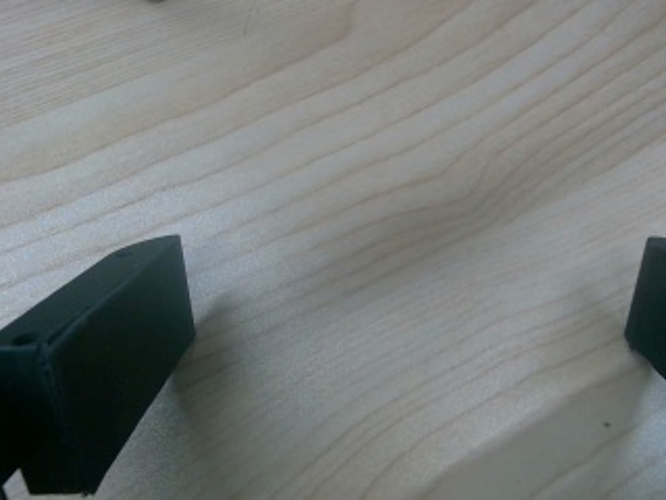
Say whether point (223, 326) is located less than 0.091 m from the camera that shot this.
No.
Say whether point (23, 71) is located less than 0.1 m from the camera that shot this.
No.
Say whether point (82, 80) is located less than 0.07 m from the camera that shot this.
No.
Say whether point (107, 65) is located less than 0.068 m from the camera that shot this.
No.
